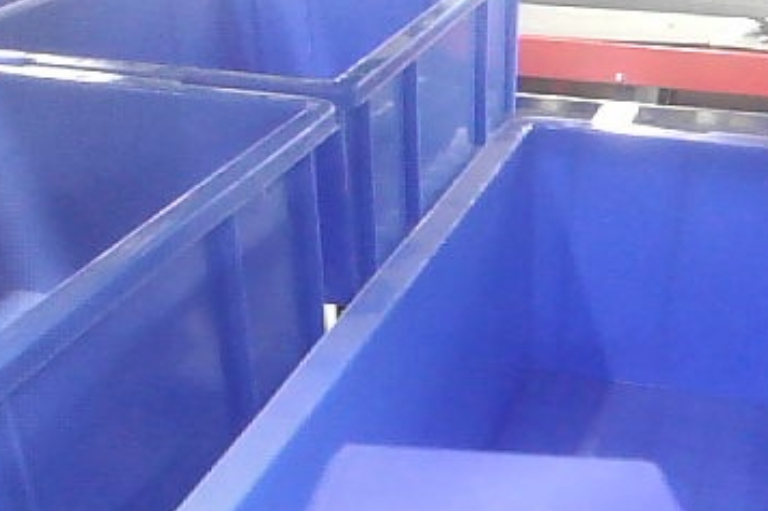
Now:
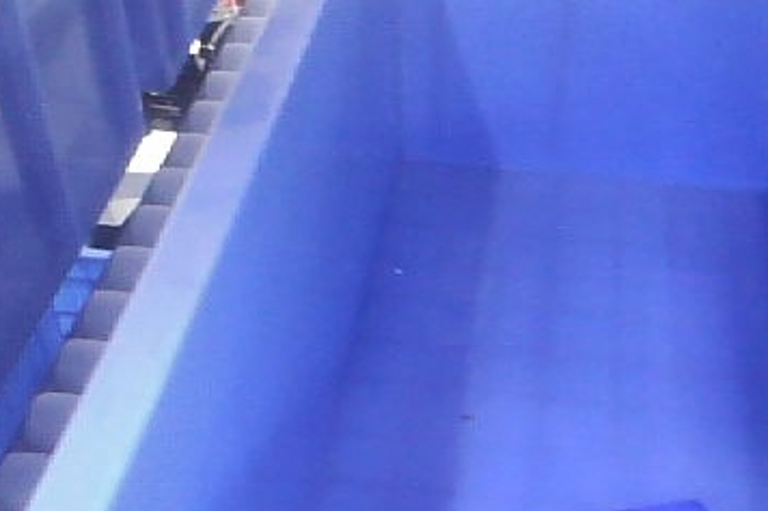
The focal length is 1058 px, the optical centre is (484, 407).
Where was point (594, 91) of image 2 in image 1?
[697, 321]
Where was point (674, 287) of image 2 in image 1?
[753, 491]
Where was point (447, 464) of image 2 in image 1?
out of view
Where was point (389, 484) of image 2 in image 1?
out of view
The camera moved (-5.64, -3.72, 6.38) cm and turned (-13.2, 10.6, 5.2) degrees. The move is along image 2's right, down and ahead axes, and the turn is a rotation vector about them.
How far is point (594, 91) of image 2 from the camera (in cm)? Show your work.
Match in image 1: (697, 321)
Lens distortion: small
With the camera's turn undone = (697, 321) rotated by (13.2, -10.6, -5.2) degrees = (483, 59)
Shift in x = 483 − 594 = -111 px
Pixels from centre = 483 − 484 = -1 px
Depth = (focal length × move right − pixels from centre × move ahead) ÷ shift = (1058 × (-5.64) − (-1) × 6.38) ÷ (-111) = (-5967.12 − (-6.38)) ÷ (-111) = -5960.74 ÷ (-111) = 53.7 cm
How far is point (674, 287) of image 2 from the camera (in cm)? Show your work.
Match in image 1: (753, 491)
Lens distortion: small
With the camera's turn undone = (753, 491) rotated by (13.2, -10.6, -5.2) degrees = (548, 231)
Shift in x = 548 − 674 = -126 px
Pixels from centre = 548 − 484 = 64 px
Depth = (focal length × move right − pixels from centre × move ahead) ÷ shift = (1058 × (-5.64) − 64 × 6.38) ÷ (-126) = (-5967.12 − 408.32) ÷ (-126) = -6375.44 ÷ (-126) = 50.6 cm
